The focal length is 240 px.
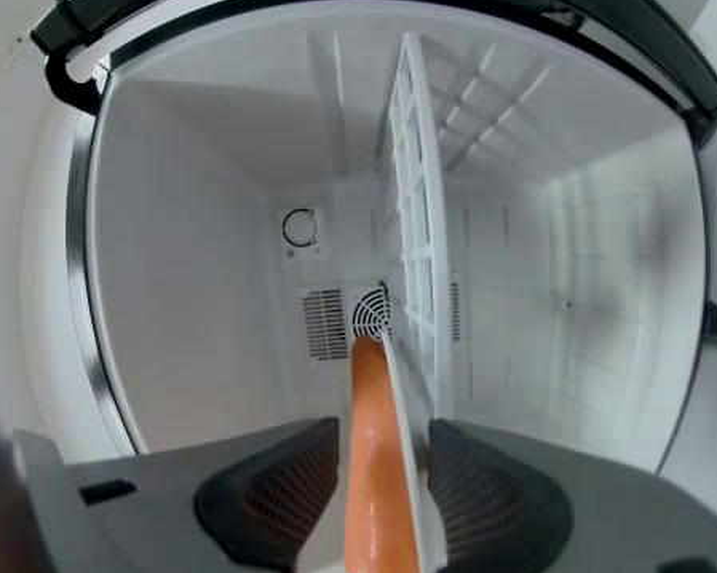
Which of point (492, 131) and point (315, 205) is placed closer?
point (492, 131)

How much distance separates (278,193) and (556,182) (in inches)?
13.96

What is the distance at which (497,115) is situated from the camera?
0.496 feet

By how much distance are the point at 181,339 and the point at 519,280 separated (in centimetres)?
36.7

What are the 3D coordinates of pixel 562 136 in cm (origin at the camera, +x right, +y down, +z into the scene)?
(18.3, -14.3, 16.0)

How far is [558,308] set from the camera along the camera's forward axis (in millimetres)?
273

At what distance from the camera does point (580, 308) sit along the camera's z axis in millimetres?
235

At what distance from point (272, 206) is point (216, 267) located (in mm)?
124

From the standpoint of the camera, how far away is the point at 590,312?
219mm

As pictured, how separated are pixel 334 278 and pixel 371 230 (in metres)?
0.072

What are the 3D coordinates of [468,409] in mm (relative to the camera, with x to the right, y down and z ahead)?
(153, 171, 290)

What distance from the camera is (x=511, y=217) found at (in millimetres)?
285

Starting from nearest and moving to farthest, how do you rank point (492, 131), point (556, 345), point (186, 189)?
point (186, 189), point (492, 131), point (556, 345)

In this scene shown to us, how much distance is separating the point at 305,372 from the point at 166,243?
217 mm

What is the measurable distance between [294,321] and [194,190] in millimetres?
180

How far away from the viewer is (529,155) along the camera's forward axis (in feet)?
0.669

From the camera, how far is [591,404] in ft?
0.654

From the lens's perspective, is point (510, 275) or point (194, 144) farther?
point (510, 275)

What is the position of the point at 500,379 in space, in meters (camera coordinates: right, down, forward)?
(0.200, 0.129, 0.290)

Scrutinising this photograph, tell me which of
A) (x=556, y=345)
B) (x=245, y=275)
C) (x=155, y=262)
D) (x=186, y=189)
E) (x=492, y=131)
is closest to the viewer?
(x=155, y=262)

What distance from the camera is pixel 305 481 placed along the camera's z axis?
7.3 cm

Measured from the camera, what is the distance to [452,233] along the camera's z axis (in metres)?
0.287
